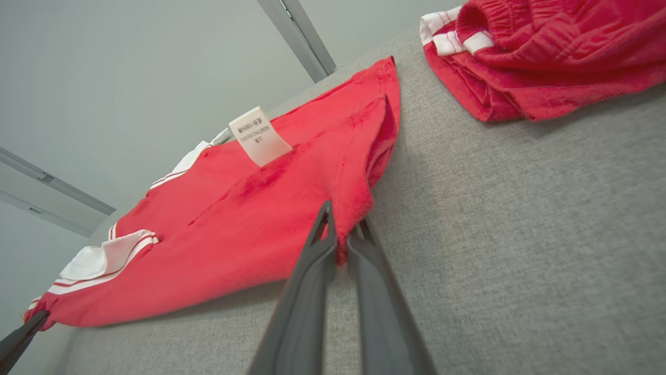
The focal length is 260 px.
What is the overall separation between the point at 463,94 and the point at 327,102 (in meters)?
0.132

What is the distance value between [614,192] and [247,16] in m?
0.635

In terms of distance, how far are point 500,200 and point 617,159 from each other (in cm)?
4.9

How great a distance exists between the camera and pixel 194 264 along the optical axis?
196 millimetres

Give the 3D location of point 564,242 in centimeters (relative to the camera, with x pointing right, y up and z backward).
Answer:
(9.2, -2.2, -9.9)

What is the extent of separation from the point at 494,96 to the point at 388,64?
12.2 centimetres

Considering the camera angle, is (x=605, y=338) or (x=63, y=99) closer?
(x=605, y=338)

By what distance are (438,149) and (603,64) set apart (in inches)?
3.09

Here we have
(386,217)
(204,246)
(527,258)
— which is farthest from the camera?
(204,246)

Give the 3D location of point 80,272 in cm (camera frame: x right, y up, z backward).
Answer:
(-28.1, -9.5, -27.3)

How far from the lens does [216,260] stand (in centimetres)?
18.4

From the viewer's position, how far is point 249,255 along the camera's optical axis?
0.166 m

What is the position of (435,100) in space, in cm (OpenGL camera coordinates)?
(7.2, 6.1, -18.0)

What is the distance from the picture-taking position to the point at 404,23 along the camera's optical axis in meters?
0.558

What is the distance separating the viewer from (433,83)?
0.193 metres

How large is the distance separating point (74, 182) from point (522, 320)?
1.243 m

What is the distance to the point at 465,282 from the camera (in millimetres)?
110

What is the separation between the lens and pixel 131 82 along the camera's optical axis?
0.622 m

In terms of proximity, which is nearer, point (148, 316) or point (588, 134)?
point (588, 134)

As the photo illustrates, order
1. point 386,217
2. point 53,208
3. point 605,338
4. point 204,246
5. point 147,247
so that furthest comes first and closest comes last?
point 53,208 > point 147,247 > point 204,246 > point 386,217 > point 605,338

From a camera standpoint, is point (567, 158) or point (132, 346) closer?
point (567, 158)

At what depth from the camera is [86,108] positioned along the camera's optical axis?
0.665m

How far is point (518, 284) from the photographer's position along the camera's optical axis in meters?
0.100
